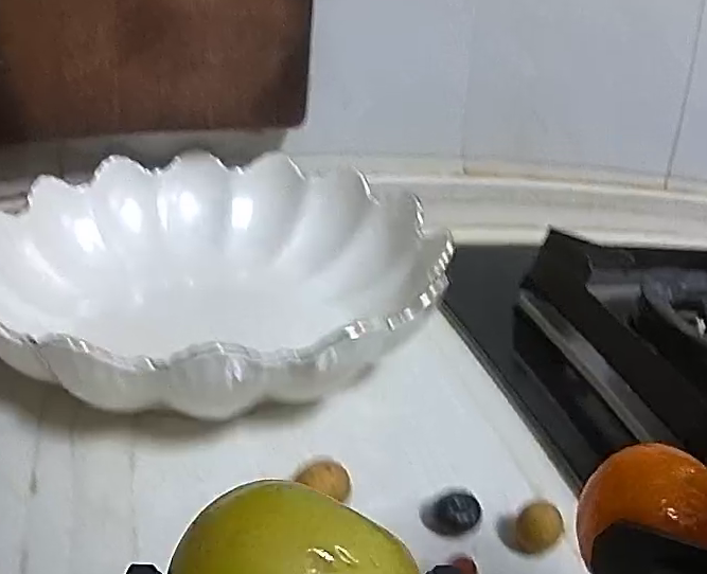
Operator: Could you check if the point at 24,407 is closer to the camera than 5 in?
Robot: No
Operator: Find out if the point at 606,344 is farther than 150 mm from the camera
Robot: Yes
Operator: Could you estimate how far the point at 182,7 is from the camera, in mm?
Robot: Around 418 mm
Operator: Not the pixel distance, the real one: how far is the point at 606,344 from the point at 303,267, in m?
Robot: Around 0.213 m
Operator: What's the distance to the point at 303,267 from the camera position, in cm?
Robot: Around 46.1 cm
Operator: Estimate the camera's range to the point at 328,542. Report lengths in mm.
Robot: Around 99 mm
